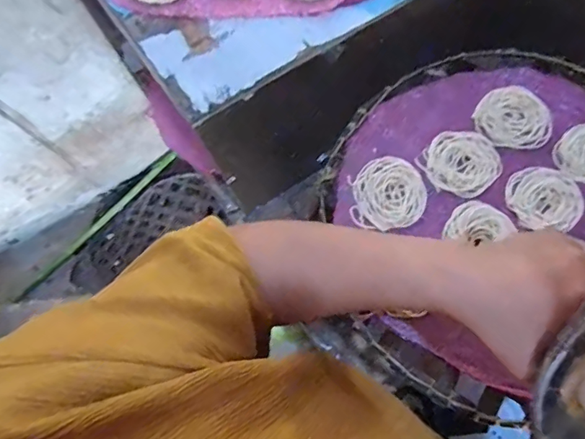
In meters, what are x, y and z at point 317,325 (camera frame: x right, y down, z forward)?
(0.037, 0.141, 0.626)

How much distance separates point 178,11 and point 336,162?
0.232 m

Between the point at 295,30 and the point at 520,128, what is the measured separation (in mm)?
257

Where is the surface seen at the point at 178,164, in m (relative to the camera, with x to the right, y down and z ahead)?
(-0.338, -0.172, 1.566)

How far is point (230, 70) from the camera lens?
49.5 centimetres

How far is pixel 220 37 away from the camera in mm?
513

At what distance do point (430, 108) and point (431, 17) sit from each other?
0.406 feet

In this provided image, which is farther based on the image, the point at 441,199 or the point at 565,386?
the point at 441,199

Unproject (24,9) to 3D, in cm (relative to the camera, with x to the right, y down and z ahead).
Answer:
(-49.4, -39.9, 101.9)

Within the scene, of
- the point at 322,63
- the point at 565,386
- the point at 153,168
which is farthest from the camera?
the point at 153,168

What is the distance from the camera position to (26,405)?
0.204 metres

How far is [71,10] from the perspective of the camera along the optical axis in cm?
105.2

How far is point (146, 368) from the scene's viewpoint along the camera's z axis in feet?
0.766

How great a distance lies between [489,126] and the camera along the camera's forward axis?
1.529ft

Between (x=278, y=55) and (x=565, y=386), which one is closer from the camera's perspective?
(x=565, y=386)

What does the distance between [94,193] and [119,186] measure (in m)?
0.076

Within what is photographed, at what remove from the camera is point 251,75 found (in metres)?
0.485

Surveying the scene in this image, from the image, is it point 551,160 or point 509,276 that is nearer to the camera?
point 509,276

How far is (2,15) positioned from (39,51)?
91 mm

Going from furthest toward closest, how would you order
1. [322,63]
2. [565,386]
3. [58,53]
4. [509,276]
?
[58,53] > [322,63] > [509,276] > [565,386]

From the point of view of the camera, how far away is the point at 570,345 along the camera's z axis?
0.209 meters

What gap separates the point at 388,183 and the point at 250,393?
0.264 metres

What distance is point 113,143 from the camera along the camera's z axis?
1446 millimetres
